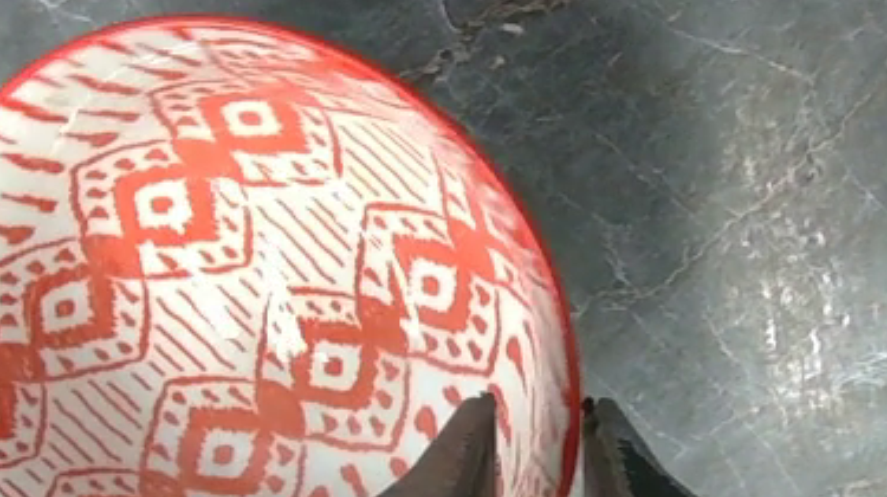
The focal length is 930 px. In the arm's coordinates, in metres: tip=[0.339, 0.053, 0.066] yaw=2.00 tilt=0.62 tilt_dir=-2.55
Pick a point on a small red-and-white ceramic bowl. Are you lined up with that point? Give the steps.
Small red-and-white ceramic bowl: at (221, 299)
Going straight down, the gripper lands at: (539, 431)
Gap right in the image ≈ -0.061 m
Gap up in the image ≈ 0.016 m
Image right, in the arm's axes = (cos(yaw), sin(yaw)) = (cos(2.00), sin(2.00)) = (-0.416, 0.909)
Image up, in the arm's axes = (-sin(yaw), cos(yaw)) = (-0.909, -0.416)
Move = gap right × image right + gap up × image up = -0.061 × (-0.416, 0.909) + 0.016 × (-0.909, -0.416) = (0.011, -0.062) m
Target = tip + move = (0.339, 0.053) + (0.011, -0.062) = (0.350, -0.009) m
Distance to move = √(0.011² + (-0.062)²) = 0.063 m
Lined up (within 0.02 m)? 0.063 ≥ 0.02, so no
